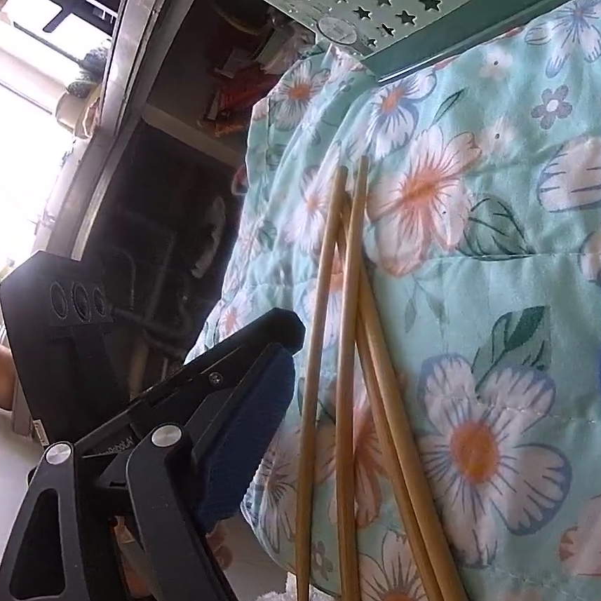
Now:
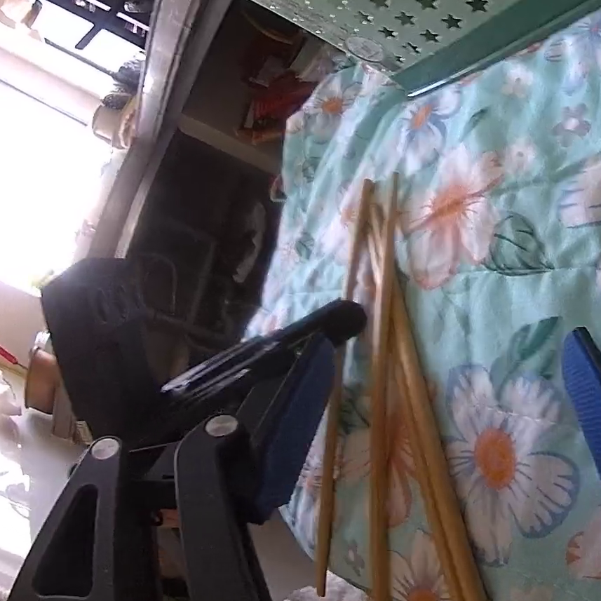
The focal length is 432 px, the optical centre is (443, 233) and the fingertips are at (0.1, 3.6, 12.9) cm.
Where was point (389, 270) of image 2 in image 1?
[356, 258]
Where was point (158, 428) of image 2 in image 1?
[109, 434]
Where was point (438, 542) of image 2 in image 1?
[413, 543]
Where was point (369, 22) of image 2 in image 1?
[344, 2]
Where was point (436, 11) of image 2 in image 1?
out of view
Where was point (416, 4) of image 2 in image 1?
out of view
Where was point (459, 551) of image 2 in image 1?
[437, 552]
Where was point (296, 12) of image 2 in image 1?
out of view
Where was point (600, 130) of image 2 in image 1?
[583, 112]
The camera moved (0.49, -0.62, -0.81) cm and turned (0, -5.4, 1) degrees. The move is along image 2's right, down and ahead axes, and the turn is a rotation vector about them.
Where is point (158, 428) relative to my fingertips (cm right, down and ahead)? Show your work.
Match in image 1: (109, 434)
Lens distortion: too large to triangulate
Estimated depth: about 12.6 cm
Right of the camera: about -10.9 cm
Down from the camera: about 7.4 cm
From the fingertips = (right, down, depth) - fingertips = (-10.9, 7.4, 12.6) - (0.1, 3.6, 12.9) = (-11.0, 3.8, -0.3) cm
Would the fingertips close on that exact spot? no
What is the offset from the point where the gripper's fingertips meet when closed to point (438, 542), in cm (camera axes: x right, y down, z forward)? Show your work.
Match in image 1: (413, 543)
Lens distortion: too large to triangulate
Estimated depth: about 12.2 cm
Right of the camera: about -0.2 cm
Down from the camera: about 10.7 cm
From the fingertips = (right, down, depth) - fingertips = (-0.2, 10.7, 12.2) - (0.1, 3.6, 12.9) = (-0.3, 7.1, -0.7) cm
Would the fingertips close on that exact spot? no
